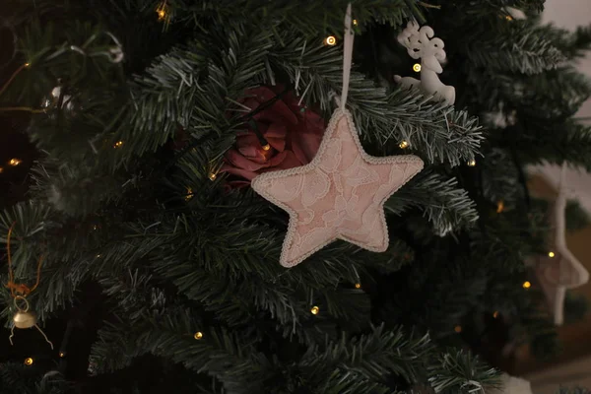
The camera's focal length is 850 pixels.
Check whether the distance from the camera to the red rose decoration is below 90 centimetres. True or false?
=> true
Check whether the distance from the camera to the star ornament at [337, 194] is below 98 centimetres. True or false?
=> true
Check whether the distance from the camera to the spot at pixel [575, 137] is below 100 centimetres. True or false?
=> true
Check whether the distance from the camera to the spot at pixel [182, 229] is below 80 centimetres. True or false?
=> true
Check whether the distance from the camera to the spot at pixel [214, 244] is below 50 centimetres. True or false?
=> false
